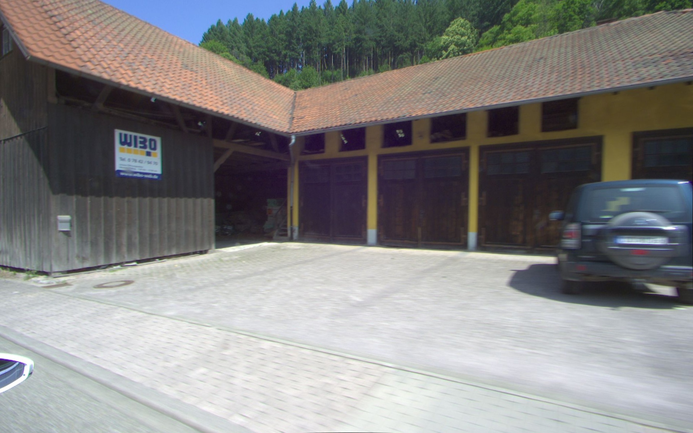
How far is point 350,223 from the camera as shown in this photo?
14.7m

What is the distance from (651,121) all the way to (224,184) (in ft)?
69.2

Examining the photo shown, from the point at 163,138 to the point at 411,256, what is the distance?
852 cm

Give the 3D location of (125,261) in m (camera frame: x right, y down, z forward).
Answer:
(-6.36, 1.06, 10.16)

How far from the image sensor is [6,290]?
762 centimetres

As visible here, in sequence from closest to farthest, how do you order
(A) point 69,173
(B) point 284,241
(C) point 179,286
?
(C) point 179,286 → (A) point 69,173 → (B) point 284,241

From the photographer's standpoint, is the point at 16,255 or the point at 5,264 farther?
the point at 5,264

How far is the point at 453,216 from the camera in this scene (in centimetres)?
1254

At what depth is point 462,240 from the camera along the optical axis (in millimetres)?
12342

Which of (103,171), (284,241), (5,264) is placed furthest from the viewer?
(284,241)

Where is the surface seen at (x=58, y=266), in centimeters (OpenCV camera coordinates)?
(-713, 102, 875)

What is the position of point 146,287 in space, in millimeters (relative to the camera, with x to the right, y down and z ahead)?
(-4315, 1337, 7633)

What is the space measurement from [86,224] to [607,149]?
14.5 metres

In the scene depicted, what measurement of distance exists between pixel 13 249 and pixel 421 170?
12.7m

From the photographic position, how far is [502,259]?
10.4 m

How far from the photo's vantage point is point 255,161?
659 inches

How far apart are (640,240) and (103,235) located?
1167 centimetres

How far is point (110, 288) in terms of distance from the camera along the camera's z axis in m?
7.67

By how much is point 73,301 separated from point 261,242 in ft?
33.1

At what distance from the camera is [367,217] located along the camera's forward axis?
561 inches

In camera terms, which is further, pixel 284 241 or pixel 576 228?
pixel 284 241

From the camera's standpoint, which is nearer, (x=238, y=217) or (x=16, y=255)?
(x=16, y=255)

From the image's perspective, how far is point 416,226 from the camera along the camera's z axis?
43.5 feet
